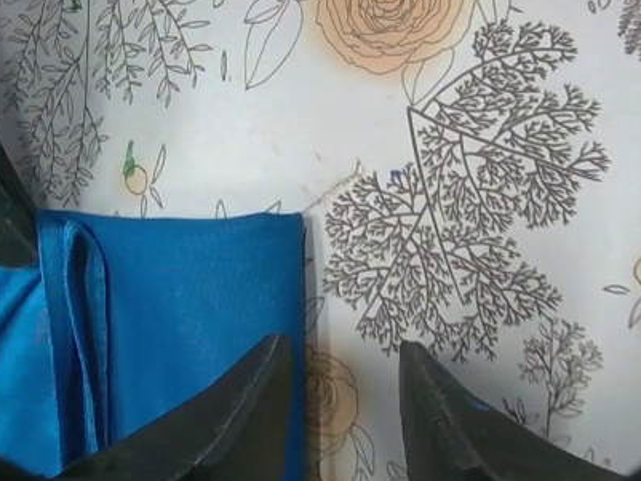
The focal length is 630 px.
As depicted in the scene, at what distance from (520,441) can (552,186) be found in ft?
0.255

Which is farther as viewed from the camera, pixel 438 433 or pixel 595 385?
pixel 595 385

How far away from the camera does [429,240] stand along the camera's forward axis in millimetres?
155

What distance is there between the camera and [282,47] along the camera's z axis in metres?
0.168

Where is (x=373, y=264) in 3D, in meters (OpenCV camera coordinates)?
(0.014, 0.006, 0.161)

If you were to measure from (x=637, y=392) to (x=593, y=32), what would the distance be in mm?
81

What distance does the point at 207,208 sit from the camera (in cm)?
17.9

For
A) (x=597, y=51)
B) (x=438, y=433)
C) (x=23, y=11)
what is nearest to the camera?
(x=438, y=433)

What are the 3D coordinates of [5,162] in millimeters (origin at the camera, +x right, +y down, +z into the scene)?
(-90, -22, 183)

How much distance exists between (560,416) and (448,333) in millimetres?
33

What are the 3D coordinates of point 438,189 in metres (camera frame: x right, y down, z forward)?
(0.029, -0.012, 0.153)

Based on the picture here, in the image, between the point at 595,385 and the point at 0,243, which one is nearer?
the point at 595,385

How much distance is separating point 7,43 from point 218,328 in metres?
0.117

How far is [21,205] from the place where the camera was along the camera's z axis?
0.184 metres

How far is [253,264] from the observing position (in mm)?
165

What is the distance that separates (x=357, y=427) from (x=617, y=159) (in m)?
0.092

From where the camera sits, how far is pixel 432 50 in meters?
0.153

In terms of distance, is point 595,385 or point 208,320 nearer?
point 595,385

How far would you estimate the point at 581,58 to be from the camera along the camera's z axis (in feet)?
0.459

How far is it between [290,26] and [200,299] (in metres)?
0.076

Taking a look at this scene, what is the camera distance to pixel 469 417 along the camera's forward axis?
91mm

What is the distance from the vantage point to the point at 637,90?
0.445 ft

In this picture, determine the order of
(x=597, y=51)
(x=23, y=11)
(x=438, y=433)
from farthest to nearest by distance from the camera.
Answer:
(x=23, y=11) → (x=597, y=51) → (x=438, y=433)
